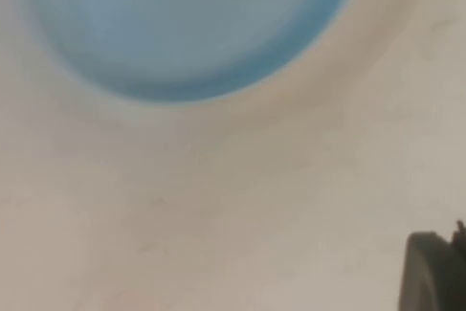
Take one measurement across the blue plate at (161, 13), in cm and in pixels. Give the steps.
True size: about 17.8 cm
Edge pixels: (36, 14), (334, 14)
Apparent size = 334 - 36 = 298 px
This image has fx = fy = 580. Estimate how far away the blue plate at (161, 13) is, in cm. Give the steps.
Depth = focal length * true size / apparent size = 580 * 17.8 / 298 = 34.6 cm
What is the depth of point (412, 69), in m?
0.312
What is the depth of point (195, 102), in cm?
32.5
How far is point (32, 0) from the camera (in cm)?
35.6
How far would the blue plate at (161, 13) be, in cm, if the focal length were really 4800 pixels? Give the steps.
Depth = focal length * true size / apparent size = 4800 * 17.8 / 298 = 286.7 cm
